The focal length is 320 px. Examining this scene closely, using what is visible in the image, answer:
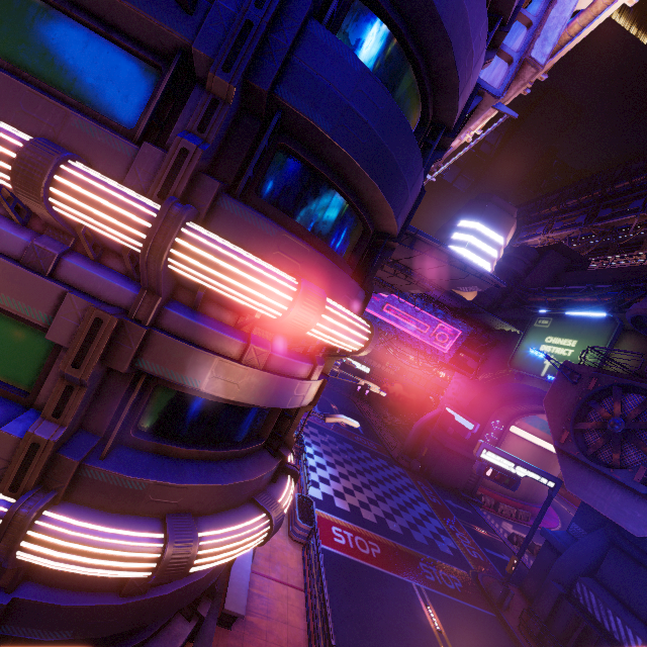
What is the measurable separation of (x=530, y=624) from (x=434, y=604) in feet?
18.5

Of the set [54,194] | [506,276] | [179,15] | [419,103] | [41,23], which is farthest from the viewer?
[506,276]

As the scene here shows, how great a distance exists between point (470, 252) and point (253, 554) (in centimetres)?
5714

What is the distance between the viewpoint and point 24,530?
4402mm

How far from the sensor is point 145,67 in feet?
17.5

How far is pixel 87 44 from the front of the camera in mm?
5219

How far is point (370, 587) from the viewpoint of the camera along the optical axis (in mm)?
13781

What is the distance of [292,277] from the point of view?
518 centimetres

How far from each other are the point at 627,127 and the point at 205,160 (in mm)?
94810

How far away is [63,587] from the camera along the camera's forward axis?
545 centimetres

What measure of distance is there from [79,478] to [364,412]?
140 ft

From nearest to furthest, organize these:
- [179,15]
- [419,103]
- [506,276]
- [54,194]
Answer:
[54,194]
[179,15]
[419,103]
[506,276]

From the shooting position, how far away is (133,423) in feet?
18.4

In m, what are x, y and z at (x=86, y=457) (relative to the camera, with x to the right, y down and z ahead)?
(-3.75, 2.12, 5.12)

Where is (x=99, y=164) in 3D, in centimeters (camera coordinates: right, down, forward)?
(-328, -233, 473)

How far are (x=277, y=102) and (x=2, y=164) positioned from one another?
377 centimetres

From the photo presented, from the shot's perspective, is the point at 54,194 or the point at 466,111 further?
the point at 466,111

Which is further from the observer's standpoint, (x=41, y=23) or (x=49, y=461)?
(x=41, y=23)

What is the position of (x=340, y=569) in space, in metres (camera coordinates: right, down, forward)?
(0.72, 10.60, 13.93)

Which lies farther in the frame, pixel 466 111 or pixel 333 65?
pixel 466 111

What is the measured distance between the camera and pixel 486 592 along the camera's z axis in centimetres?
1741

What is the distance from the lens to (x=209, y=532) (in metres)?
5.81

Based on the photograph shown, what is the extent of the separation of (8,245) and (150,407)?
3.33 m
